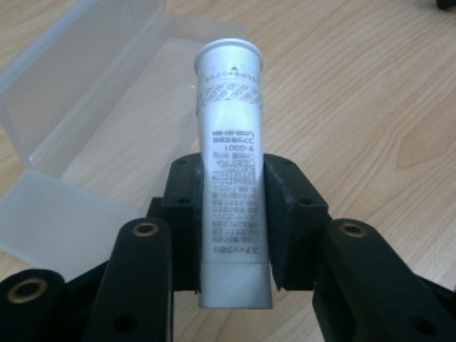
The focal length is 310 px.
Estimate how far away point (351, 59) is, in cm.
23.8
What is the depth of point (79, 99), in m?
0.19
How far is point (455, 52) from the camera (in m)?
0.23
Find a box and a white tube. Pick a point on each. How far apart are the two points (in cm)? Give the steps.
Box: at (91, 96), depth ≈ 20.9 cm
White tube: at (228, 64), depth ≈ 11.9 cm
Gap across the image ≈ 8.6 cm
Depth gap = 20.9 - 11.9 = 9.0 cm
Distance = √(gap across the image² + depth gap²) = √(8.6² + 9.0²) = 12.4 cm
